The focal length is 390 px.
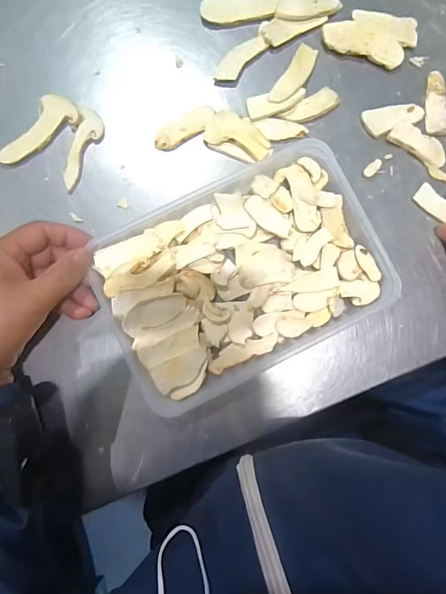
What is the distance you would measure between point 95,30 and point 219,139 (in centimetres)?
16.0

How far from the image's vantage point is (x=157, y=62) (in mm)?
364

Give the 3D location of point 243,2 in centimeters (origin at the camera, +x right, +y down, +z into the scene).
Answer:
(1.9, -28.2, 37.2)

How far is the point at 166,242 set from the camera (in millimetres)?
331

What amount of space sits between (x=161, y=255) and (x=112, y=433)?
0.525 feet

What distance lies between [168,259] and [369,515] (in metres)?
0.227

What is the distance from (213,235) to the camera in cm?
33.8

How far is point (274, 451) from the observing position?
10.41 inches

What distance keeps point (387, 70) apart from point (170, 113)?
21.2 cm

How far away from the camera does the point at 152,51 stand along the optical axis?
14.34 inches

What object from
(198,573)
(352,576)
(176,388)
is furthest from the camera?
(176,388)

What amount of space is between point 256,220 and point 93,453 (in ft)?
0.806

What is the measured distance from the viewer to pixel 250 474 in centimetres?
24.7

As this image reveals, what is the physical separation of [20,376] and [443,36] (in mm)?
501

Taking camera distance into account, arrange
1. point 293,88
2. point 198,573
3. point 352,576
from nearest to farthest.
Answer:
1. point 352,576
2. point 198,573
3. point 293,88

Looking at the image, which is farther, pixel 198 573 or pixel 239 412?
pixel 239 412

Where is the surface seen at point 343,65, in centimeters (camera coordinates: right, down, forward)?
(11.5, -22.0, 36.9)

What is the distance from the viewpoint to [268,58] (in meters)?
0.366

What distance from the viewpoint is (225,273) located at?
339 millimetres

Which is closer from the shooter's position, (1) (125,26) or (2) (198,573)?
(2) (198,573)

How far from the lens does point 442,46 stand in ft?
1.237

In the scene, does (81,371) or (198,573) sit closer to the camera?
(198,573)

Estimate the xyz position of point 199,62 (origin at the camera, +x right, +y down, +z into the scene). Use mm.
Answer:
(-22, -221, 366)
